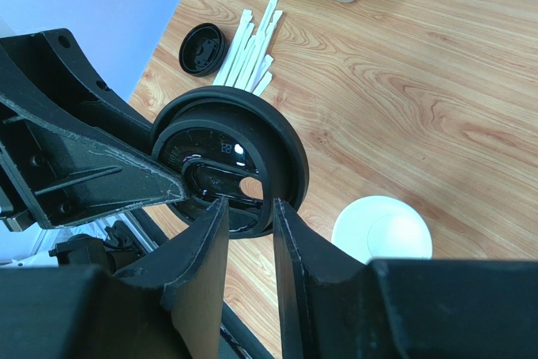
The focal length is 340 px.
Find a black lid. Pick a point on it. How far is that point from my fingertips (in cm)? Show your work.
Where the fingertips would meet: at (249, 207), depth ~ 14.9 cm
Black lid: at (202, 54), depth ~ 58.2 cm
Ahead = object depth - fingertip depth = 58.2 - 14.9 = 43.3 cm
Right of the fingertips ~ -8.2 cm
Down from the fingertips ~ -20.9 cm
Total distance = sqrt(ahead**2 + right**2 + down**2) = sqrt(43.3**2 + (-8.2)**2 + (-20.9)**2) = 48.8 cm
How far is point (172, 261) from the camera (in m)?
0.081
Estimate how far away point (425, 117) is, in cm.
39.0
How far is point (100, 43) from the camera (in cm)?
67.3
